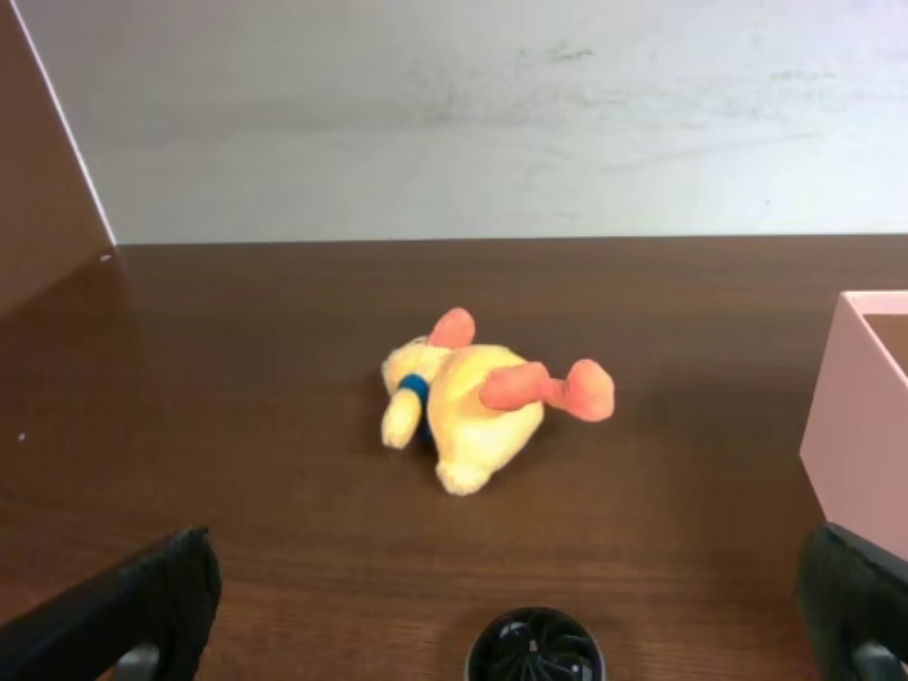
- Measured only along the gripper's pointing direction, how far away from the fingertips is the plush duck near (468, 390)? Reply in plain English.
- Moving straight along its axis, the tool tip reaches the level of the plush duck near (468, 390) after 20.4 centimetres.
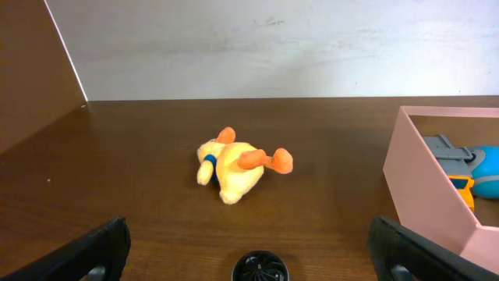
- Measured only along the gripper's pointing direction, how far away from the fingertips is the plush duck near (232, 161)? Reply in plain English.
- Moving straight along its axis, the tool tip reaches the level of the plush duck near (232, 161) after 20.7 centimetres.
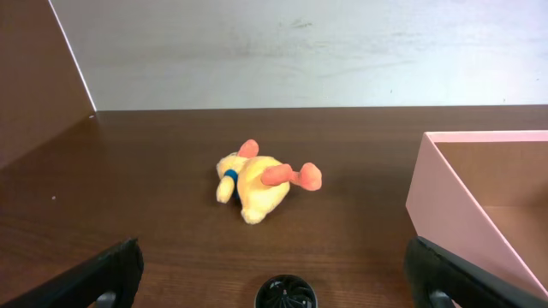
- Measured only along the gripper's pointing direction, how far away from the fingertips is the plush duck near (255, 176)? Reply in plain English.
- Moving straight along its axis, the tool tip reaches the level of the plush duck near (255, 176) after 20.4 centimetres.
